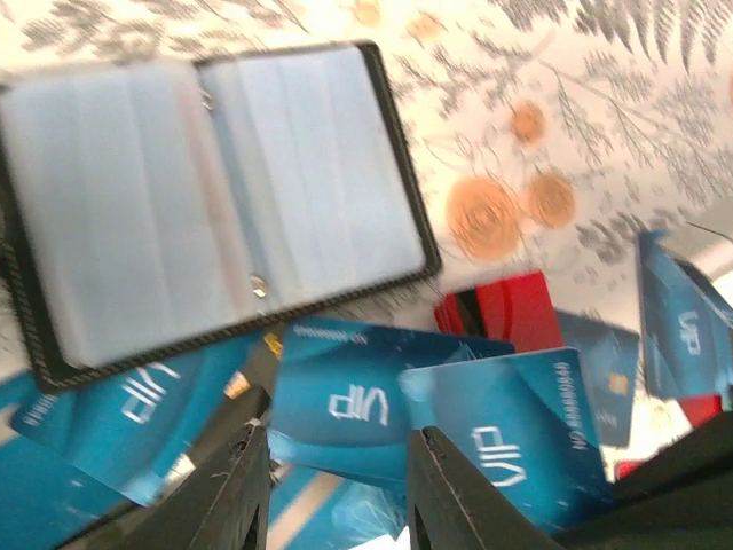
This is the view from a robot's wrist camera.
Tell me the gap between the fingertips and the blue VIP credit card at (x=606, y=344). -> The fingertips are 7.5 inches from the blue VIP credit card at (x=606, y=344).
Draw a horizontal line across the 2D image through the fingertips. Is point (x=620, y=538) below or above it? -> Point (x=620, y=538) appears below the fingertips in the 2D image.
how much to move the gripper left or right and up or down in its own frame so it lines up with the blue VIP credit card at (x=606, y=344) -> Aligning the claw with the blue VIP credit card at (x=606, y=344) in the gripper frame takes 5.0 inches right and 2.3 inches down.
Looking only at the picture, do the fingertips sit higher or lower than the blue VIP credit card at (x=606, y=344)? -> In the picture, the fingertips appear lower than the blue VIP credit card at (x=606, y=344).
